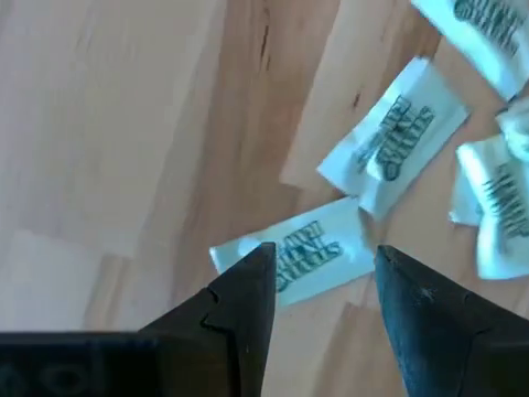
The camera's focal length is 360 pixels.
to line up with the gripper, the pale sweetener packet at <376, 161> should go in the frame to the left.
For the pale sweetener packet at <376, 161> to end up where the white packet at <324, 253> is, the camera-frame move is 2.1 cm to the left, 3.8 cm down and 0.1 cm forward.
